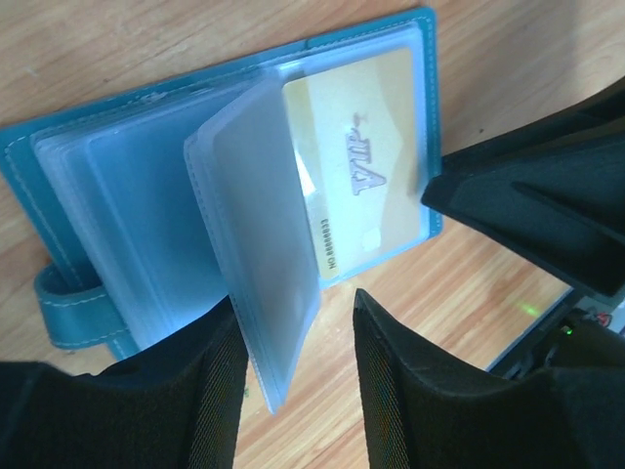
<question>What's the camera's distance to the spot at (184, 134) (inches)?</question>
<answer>4.9 in</answer>
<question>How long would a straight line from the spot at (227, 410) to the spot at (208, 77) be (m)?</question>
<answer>0.097 m</answer>
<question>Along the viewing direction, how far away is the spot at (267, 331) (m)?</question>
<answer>0.123 m</answer>
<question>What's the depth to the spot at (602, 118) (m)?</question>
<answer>0.169 m</answer>
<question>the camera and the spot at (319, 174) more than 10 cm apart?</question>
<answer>Yes</answer>
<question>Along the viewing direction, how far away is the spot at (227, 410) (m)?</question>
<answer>0.094 m</answer>
